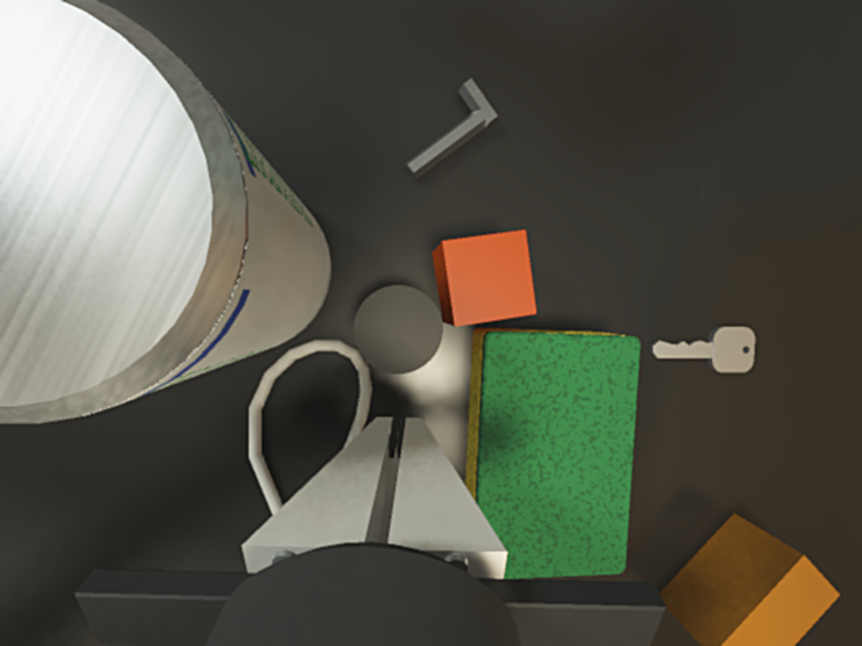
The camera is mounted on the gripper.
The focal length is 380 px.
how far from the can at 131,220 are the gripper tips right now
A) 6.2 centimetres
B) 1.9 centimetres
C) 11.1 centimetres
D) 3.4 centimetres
C
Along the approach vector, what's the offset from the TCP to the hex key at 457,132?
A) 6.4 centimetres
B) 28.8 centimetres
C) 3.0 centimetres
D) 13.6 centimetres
A
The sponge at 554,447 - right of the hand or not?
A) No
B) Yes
B
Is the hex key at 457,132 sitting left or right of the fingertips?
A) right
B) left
A
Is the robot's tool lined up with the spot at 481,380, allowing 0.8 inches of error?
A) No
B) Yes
A
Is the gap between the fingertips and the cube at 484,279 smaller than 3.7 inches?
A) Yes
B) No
A
